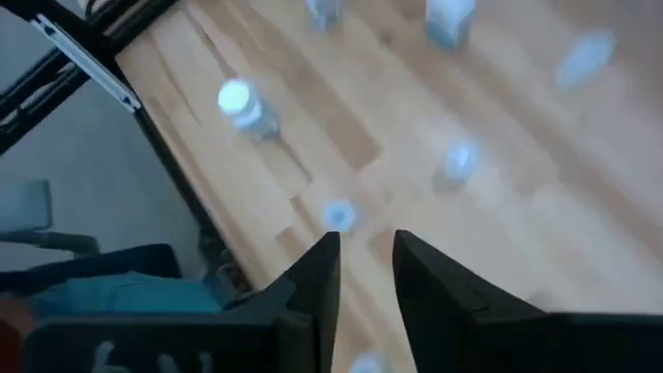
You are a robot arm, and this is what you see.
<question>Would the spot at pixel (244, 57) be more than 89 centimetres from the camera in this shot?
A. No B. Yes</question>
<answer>A.</answer>
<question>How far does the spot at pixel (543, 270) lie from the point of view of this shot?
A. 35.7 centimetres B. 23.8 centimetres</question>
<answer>A.</answer>
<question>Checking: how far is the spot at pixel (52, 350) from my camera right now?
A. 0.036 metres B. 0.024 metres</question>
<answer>A.</answer>
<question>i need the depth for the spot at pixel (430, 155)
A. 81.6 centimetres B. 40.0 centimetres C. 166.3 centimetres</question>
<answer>B.</answer>
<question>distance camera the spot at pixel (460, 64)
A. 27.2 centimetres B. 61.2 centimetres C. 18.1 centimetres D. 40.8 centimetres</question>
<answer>D.</answer>
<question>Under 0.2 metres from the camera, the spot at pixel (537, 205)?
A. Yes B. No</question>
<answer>B.</answer>
